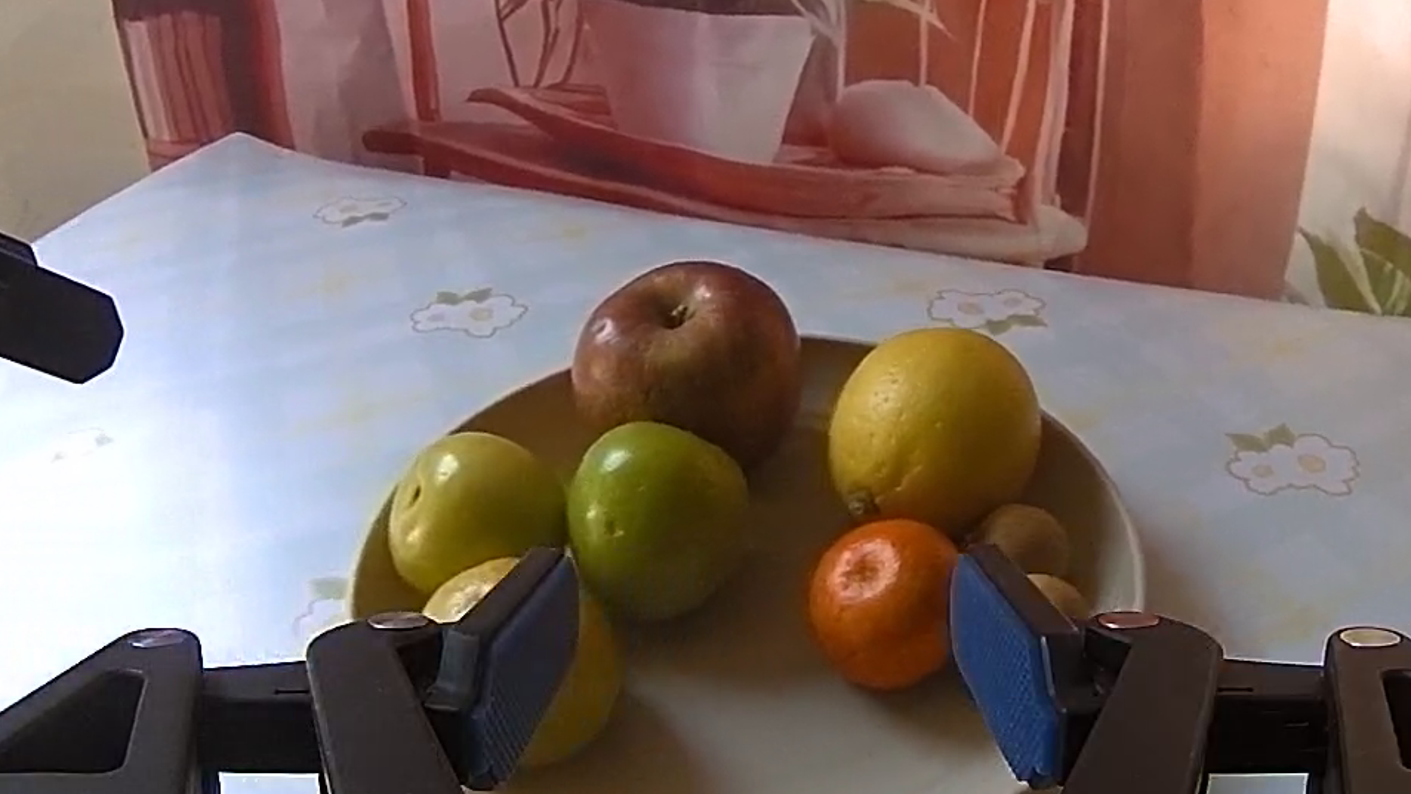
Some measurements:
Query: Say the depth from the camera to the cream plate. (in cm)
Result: 23
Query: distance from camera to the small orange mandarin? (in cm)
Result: 24
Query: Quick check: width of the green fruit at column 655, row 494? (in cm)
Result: 4
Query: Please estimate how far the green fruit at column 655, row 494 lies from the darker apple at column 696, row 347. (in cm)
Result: 5
